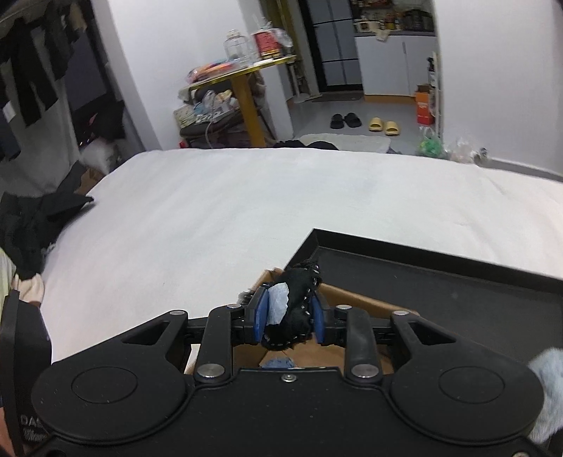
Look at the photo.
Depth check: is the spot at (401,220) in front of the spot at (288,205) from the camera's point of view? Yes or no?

Yes

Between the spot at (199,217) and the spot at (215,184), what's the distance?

14.1 cm

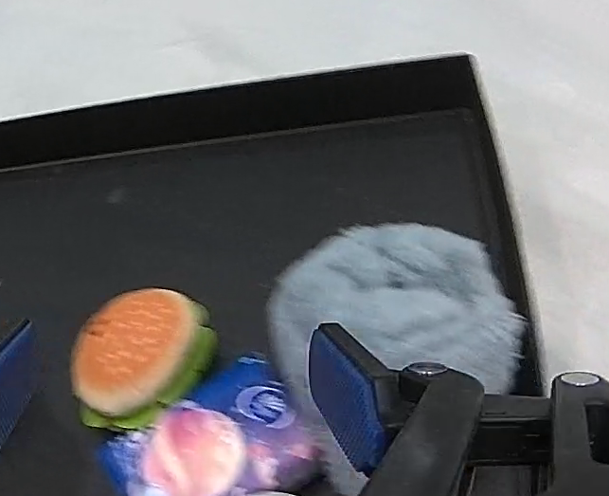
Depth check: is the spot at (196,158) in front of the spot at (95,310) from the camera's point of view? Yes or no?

No

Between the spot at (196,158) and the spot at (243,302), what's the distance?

9.9 cm

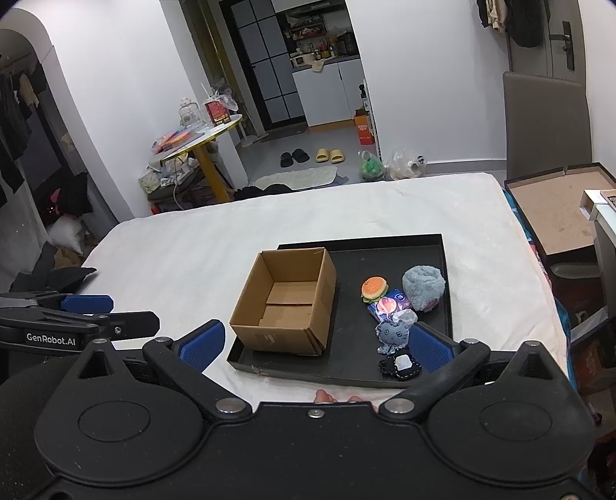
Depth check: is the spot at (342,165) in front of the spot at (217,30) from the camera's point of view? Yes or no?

Yes

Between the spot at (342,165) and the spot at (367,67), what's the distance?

83.4 cm

